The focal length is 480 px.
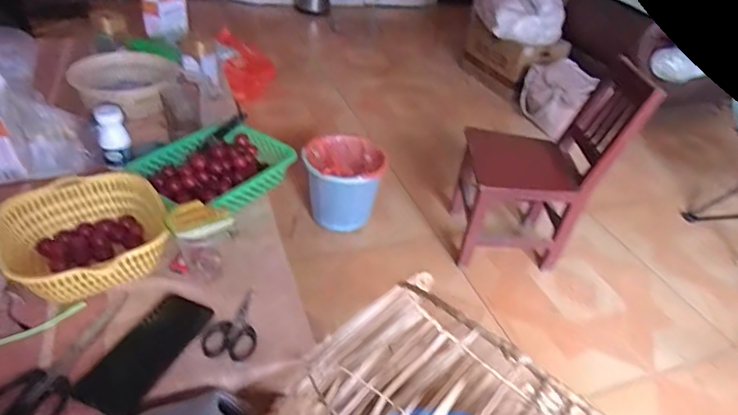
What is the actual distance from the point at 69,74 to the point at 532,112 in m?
1.699

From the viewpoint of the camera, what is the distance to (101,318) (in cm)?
60.0

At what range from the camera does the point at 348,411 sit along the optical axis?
788 millimetres

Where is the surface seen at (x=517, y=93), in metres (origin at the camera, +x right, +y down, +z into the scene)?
(0.674, -0.521, 2.168)

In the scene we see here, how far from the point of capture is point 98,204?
71.7cm

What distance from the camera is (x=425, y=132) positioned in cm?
197.6

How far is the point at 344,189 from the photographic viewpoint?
4.260 ft

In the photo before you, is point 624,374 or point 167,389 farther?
point 624,374

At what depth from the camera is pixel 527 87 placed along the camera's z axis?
207.3cm

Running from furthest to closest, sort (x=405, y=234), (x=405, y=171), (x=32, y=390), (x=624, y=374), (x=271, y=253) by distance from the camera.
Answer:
(x=405, y=171) > (x=405, y=234) > (x=624, y=374) > (x=271, y=253) > (x=32, y=390)

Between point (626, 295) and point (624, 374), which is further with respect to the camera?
point (626, 295)

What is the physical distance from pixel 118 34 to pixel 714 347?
1.668 metres

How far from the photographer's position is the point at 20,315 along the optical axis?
2.000 feet

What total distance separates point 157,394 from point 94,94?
64.6cm

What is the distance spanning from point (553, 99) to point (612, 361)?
1.152 m

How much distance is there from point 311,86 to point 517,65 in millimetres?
947

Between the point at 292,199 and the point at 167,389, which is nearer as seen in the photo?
the point at 167,389

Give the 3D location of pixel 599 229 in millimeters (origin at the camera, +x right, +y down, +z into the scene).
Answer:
(751, 71, 1554)

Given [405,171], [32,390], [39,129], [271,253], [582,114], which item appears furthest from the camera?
[405,171]

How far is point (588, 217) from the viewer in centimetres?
159.3

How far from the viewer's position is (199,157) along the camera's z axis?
31.92 inches

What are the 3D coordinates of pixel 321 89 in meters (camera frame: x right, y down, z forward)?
(-0.205, -0.503, 2.035)

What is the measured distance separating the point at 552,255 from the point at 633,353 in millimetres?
316
